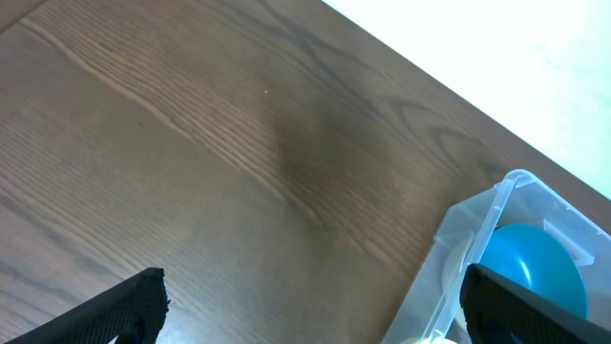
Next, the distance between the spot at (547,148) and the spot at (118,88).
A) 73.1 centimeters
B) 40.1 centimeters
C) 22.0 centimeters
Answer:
A
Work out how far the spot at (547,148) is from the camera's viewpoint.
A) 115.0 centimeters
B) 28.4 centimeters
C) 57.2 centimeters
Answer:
C
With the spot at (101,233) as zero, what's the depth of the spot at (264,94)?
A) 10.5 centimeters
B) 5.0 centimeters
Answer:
A
